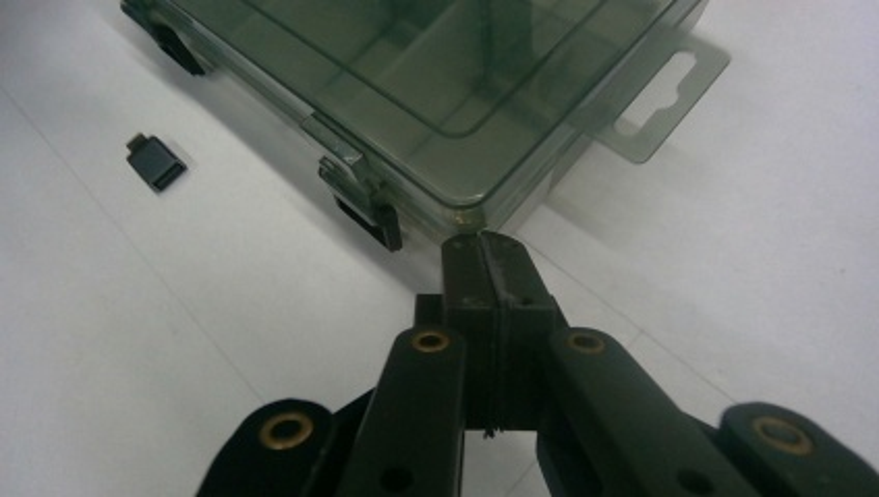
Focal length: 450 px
Question: I'd like to know the width of the small dark block at (154, 160). Report lengths in centimetres.
Answer: 1.4 cm

Question: What's the z-distance of the small dark block at (154, 160) from the camera, in centimetres?
Answer: 16.9 cm

